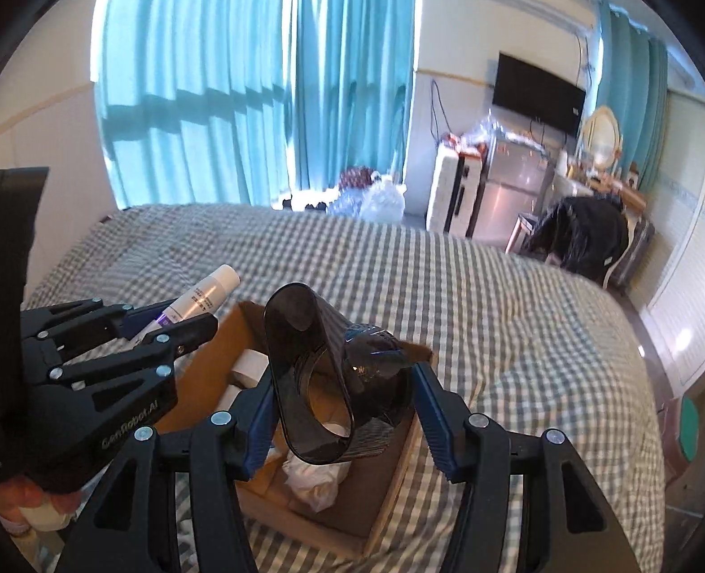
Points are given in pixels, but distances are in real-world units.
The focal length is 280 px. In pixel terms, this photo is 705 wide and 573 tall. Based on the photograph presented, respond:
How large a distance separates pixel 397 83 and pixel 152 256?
2.055m

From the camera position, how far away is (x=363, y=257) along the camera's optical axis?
49.2 centimetres

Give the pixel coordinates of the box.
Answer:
(386,495)

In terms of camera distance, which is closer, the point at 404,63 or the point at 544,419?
the point at 544,419

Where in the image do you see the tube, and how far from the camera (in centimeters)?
(202, 297), 15.6 centimeters

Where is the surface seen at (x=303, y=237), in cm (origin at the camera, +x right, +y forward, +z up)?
(-9.5, 53.0, 9.6)

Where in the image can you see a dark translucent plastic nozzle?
(306, 352)

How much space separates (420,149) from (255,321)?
198.9 centimetres

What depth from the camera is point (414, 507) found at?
0.216m

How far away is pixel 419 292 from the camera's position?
17.07 inches

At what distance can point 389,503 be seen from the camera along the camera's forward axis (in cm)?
14.7

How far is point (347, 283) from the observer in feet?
1.469

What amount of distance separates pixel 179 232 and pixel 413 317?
1.824ft

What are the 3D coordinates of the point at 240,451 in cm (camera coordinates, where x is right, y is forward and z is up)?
(-3.0, 6.1, -4.5)

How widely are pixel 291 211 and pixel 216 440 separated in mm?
581

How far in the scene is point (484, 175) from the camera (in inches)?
60.12

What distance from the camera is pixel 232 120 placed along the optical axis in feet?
3.995

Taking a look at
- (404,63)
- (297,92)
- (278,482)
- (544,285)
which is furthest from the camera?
(297,92)

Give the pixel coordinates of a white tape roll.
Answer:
(250, 367)

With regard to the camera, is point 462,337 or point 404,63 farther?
point 404,63

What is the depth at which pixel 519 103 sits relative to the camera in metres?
1.358
